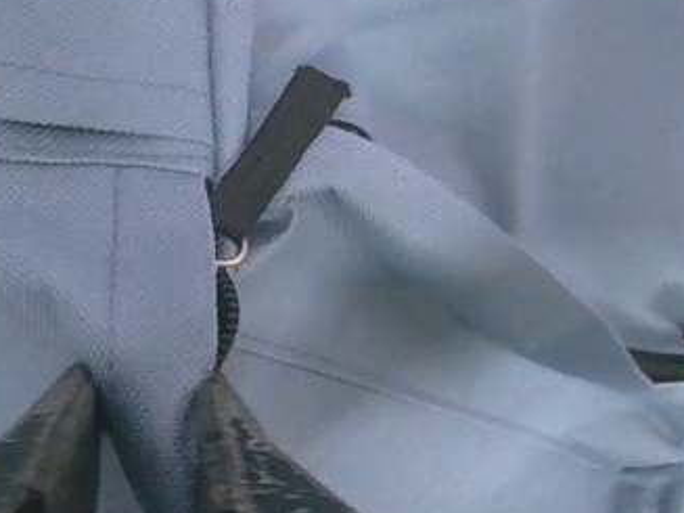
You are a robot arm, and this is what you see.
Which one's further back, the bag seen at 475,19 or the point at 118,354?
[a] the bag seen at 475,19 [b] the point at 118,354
a
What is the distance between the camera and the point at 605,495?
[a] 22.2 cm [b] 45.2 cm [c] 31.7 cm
c
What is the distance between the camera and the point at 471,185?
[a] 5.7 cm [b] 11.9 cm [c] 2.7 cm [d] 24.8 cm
d
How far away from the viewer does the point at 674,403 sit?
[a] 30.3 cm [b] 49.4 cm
a
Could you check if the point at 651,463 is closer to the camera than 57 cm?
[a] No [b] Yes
b
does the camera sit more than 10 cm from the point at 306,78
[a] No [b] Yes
b
